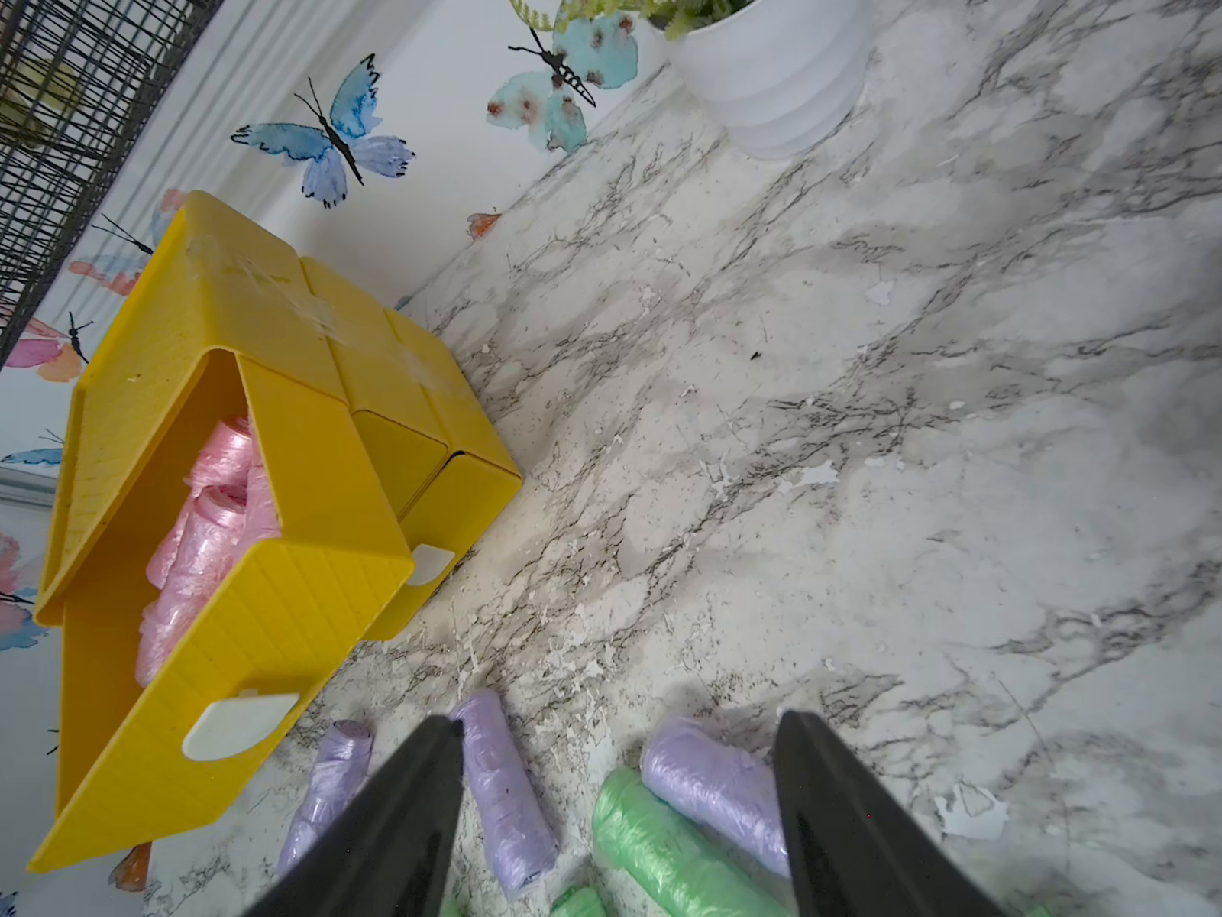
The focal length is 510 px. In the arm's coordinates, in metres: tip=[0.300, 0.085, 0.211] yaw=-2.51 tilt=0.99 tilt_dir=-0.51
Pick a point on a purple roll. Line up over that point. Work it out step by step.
Purple roll: pixel (705, 778)
Going straight down, the gripper lands at: (834, 713)
Error right in the image ≈ -0.057 m
Error up in the image ≈ -0.027 m
Image right, in the arm's axes = (cos(yaw), sin(yaw)) = (cos(-2.51), sin(-2.51)) = (-0.807, -0.590)
Image up, in the arm's axes = (-sin(yaw), cos(yaw)) = (0.590, -0.807)
Move = error right × image right + error up × image up = -0.057 × (-0.807, -0.590) + (-0.027) × (0.590, -0.807) = (0.030, 0.055) m
New position = tip + move = (0.300, 0.085) + (0.030, 0.055) = (0.330, 0.140) m
Distance to move = √(0.030² + 0.055²) = 0.063 m
Already lined up (within 0.02 m)? 0.063 ≥ 0.02, so no
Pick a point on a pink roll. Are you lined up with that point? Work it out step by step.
Pink roll: pixel (216, 517)
Going straight down, the gripper lands at: (834, 713)
Error right in the image ≈ -0.253 m
Error up in the image ≈ 0.084 m
Image right, in the arm's axes = (cos(yaw), sin(yaw)) = (cos(-2.51), sin(-2.51)) = (-0.807, -0.590)
Image up, in the arm's axes = (-sin(yaw), cos(yaw)) = (0.590, -0.807)
Move = error right × image right + error up × image up = -0.253 × (-0.807, -0.590) + 0.084 × (0.590, -0.807) = (0.254, 0.081) m
New position = tip + move = (0.300, 0.085) + (0.254, 0.081) = (0.554, 0.166) m
Distance to move = √(0.254² + 0.081²) = 0.267 m
Lined up (within 0.02 m)? 0.267 ≥ 0.02, so no
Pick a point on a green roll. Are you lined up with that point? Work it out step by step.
Green roll: pixel (644, 835)
Going straight down, the gripper lands at: (834, 713)
Error right in the image ≈ -0.093 m
Error up in the image ≈ -0.054 m
Image right, in the arm's axes = (cos(yaw), sin(yaw)) = (cos(-2.51), sin(-2.51)) = (-0.807, -0.590)
Image up, in the arm's axes = (-sin(yaw), cos(yaw)) = (0.590, -0.807)
Move = error right × image right + error up × image up = -0.093 × (-0.807, -0.590) + (-0.054) × (0.590, -0.807) = (0.043, 0.098) m
New position = tip + move = (0.300, 0.085) + (0.043, 0.098) = (0.343, 0.183) m
Distance to move = √(0.043² + 0.098²) = 0.107 m
Lined up (within 0.02 m)? 0.107 ≥ 0.02, so no
